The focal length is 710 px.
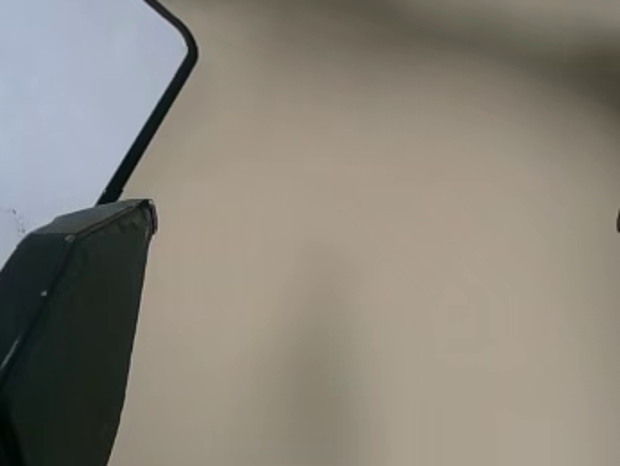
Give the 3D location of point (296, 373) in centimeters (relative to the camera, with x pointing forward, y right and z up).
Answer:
(20.0, -0.4, -3.9)

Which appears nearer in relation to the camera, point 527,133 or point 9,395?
point 9,395

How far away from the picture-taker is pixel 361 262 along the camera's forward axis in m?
0.229

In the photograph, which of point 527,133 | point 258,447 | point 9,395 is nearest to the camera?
point 9,395

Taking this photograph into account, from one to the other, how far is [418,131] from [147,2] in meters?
0.114

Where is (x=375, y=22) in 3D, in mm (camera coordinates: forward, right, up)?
(330, 32, 102)

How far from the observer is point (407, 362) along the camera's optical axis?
0.671ft

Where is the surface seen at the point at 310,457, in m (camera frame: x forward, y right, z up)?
(0.183, 0.000, -0.057)

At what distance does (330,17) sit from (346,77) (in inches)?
1.93

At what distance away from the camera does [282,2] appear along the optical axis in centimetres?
33.6

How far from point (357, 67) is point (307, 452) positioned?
178mm

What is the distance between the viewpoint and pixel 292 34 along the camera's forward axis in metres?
0.318

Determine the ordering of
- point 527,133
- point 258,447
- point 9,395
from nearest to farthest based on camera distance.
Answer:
1. point 9,395
2. point 258,447
3. point 527,133

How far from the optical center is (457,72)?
306mm

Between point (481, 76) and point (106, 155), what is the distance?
0.176 metres

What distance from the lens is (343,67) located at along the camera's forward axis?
0.995 feet

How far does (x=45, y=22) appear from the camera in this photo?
0.208m

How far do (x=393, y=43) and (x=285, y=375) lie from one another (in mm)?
180

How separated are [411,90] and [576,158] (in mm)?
73

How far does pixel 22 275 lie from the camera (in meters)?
0.071

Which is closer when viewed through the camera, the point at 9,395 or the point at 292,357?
the point at 9,395

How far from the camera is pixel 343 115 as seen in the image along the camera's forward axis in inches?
11.02

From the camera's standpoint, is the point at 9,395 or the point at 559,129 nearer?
the point at 9,395
